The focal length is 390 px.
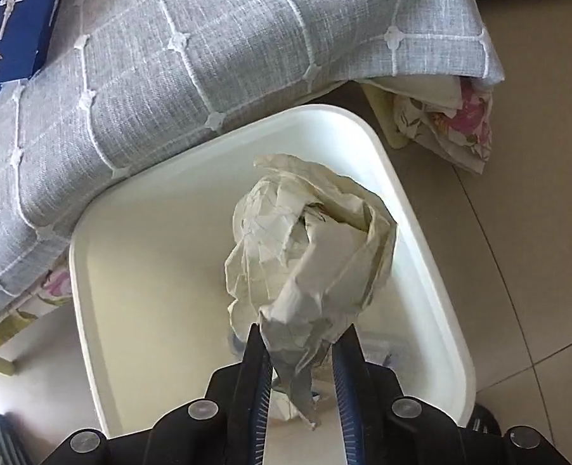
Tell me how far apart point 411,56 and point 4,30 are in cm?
32.2

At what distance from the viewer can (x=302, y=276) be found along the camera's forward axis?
8.4 cm

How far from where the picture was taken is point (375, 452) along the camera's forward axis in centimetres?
6.5

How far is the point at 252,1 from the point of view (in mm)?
206

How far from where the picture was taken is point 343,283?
8.6 centimetres

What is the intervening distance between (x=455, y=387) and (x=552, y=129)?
46.3cm

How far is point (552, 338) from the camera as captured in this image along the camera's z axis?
0.386 meters

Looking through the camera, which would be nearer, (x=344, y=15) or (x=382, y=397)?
(x=382, y=397)

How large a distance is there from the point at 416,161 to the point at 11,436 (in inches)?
31.38

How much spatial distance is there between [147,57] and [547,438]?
22.08 inches

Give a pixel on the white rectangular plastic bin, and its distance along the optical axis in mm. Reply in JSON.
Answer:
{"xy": [96, 328], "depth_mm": 234}

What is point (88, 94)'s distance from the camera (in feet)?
0.709

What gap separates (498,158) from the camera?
1.502 feet

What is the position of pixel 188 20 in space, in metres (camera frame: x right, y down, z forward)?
(-0.063, -0.134, 0.216)

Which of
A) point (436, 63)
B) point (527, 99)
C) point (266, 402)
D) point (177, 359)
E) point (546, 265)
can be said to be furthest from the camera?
point (527, 99)

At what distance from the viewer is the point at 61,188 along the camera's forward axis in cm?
21.1

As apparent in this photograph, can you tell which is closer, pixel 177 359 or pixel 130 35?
pixel 130 35

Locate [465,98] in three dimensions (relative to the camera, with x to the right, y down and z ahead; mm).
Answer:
(151, -114, 292)
